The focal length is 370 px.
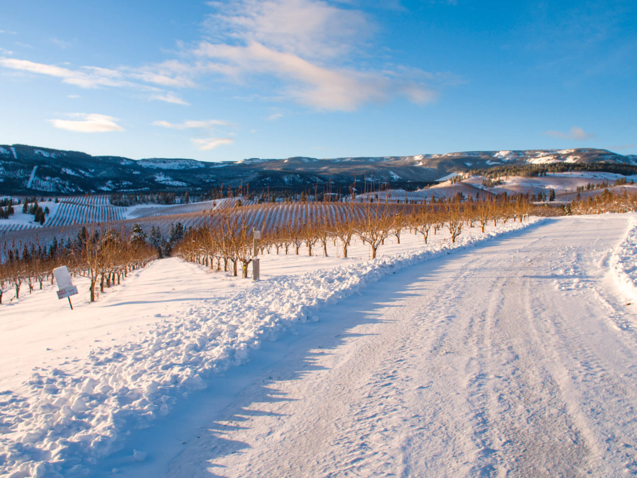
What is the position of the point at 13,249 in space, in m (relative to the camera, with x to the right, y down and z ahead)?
(-60.68, 2.11, 75.32)

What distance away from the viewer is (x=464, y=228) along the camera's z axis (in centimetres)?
3672

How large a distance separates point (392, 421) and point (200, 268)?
80.9 ft

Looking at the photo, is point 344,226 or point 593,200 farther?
point 593,200

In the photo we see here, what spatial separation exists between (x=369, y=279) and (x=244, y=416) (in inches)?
276

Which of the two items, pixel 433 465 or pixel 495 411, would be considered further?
pixel 495 411

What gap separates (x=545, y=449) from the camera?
2909 mm

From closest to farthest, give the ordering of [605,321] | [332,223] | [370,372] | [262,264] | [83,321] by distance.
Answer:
[370,372], [605,321], [83,321], [262,264], [332,223]

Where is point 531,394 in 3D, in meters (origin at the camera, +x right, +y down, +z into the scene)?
(2.22, 1.63, 3.72)

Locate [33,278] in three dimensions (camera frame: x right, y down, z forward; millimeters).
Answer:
(-33664, 4773, 44693)

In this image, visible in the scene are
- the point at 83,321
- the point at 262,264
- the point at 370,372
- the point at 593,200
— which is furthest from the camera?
the point at 593,200

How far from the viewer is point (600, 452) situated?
9.28 ft

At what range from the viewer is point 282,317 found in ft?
22.0

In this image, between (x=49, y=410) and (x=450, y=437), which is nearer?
(x=450, y=437)

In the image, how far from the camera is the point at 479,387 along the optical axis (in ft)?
12.8

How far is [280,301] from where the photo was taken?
832cm

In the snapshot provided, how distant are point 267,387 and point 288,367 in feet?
1.92

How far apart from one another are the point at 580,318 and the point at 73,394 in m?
7.61

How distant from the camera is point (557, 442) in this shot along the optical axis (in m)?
2.97

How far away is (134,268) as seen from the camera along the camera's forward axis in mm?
41442

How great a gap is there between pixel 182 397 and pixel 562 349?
193 inches

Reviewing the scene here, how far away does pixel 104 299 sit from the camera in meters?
16.1

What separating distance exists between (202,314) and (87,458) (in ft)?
16.7
